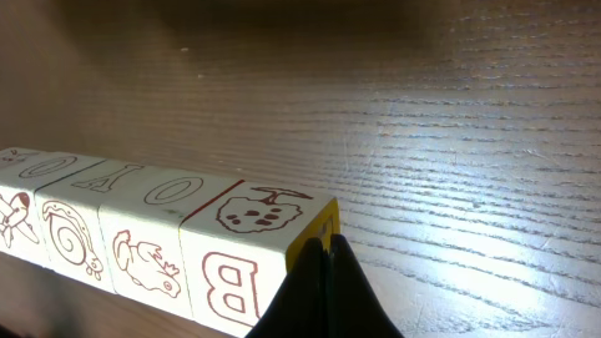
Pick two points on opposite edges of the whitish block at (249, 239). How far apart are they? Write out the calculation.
Real size ~ 4.2 cm
Edge pixels: (192, 302), (299, 187)
Size in pixels = sqrt((299 - 192)**2 + (302 - 187)**2) = 157 px
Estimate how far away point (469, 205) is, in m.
0.174
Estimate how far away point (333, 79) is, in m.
0.187
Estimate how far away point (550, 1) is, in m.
0.140
